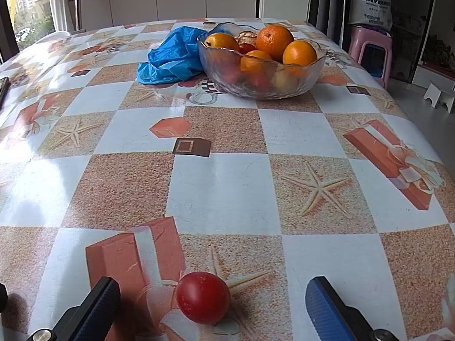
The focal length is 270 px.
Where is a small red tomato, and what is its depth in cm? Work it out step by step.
Position in the image: (202, 295)
Endpoints: (176, 297), (230, 297)
Span in pixels = 230 - 176 = 54 px
Real span: about 2.2 cm
Distance from the camera = focal length * real span / span in pixels = 270 * 2.2 / 54 = 11.0 cm
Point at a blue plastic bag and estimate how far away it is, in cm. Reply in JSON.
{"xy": [176, 61], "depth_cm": 24.6}
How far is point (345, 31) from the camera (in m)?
1.147
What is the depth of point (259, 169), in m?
0.170
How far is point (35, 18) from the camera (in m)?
1.105
